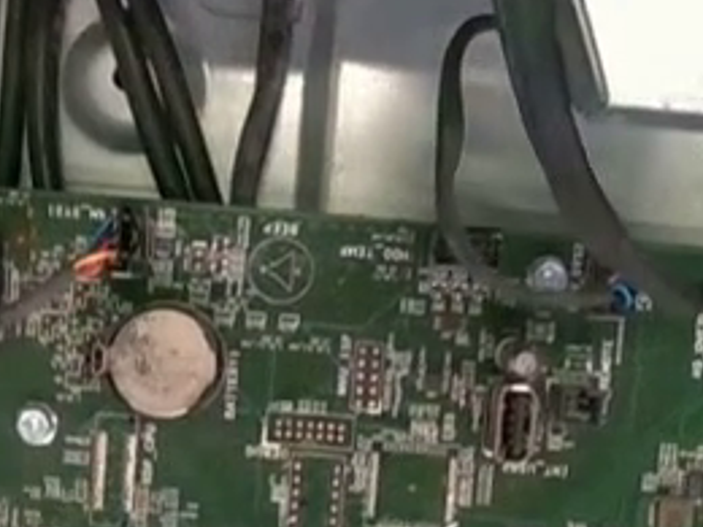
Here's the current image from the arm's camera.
- distance between the surface at (296,147) and the surface at (296,163) (centimetres): 0.3
- the surface at (604,374) camera depth (centimetres): 20.6
- depth excess of the surface at (415,144) over the surface at (617,77) (centimetres): 9.6
- measured depth of the surface at (577,187) (centimetres): 14.5
